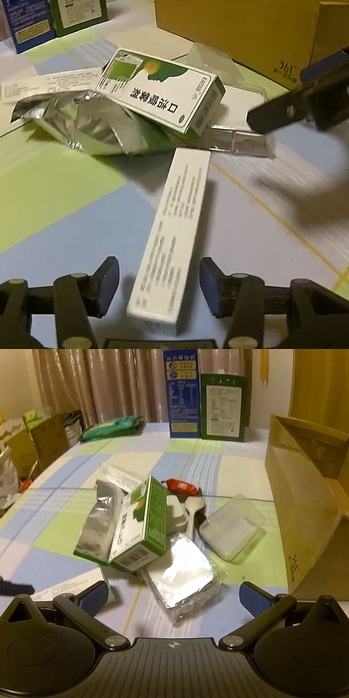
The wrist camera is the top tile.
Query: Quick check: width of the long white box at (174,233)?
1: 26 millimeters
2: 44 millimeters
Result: 1
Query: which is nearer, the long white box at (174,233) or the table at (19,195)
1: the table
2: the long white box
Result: 2
